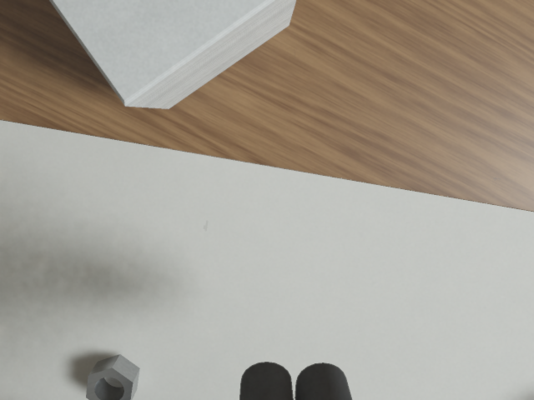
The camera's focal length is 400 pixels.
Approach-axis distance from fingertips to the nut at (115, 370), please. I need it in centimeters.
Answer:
3.5
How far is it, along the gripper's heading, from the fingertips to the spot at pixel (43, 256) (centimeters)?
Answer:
4.7
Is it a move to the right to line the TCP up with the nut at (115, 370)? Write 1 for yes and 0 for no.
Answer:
0
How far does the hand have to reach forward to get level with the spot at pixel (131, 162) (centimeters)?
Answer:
5.1
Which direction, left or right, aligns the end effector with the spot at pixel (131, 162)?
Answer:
left
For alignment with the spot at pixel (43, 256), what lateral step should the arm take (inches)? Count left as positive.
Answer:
+3.4
